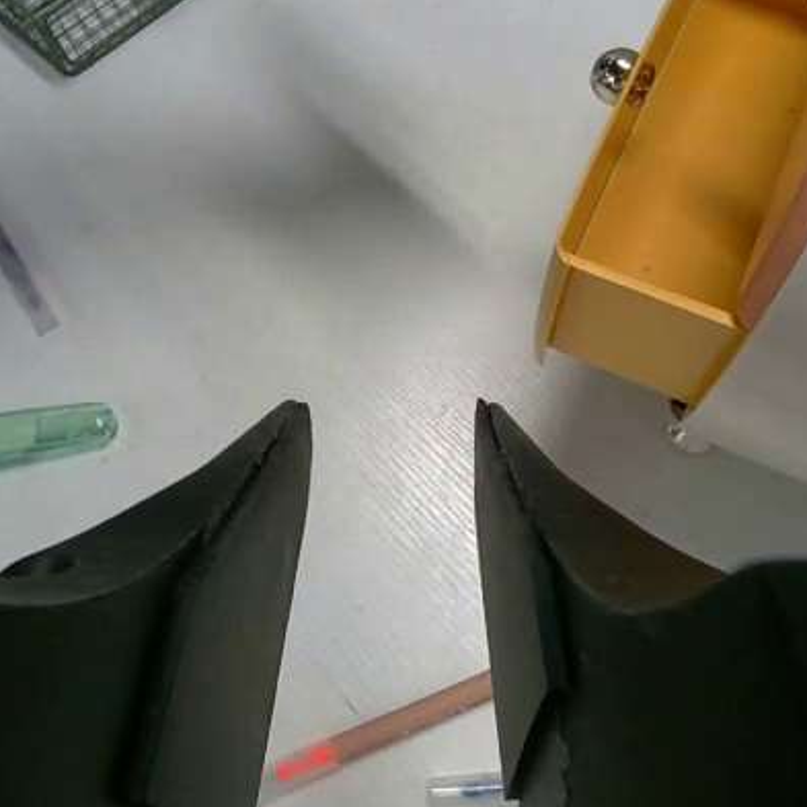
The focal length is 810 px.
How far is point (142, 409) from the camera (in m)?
0.41
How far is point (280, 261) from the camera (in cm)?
45.0
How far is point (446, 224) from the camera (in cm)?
45.6
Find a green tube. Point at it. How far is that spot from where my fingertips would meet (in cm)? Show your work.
Where the fingertips would meet: pixel (391, 422), depth ≈ 14.9 cm
Green tube: pixel (29, 438), depth ≈ 40.1 cm
Ahead = object depth - fingertip depth = 40.1 - 14.9 = 25.2 cm
Right of the fingertips ≈ -19.2 cm
Down from the fingertips ≈ 3.7 cm
Straight-line distance = sqrt(ahead^2 + right^2 + down^2) = sqrt(25.2^2 + (-19.2)^2 + 3.7^2) = 31.9 cm
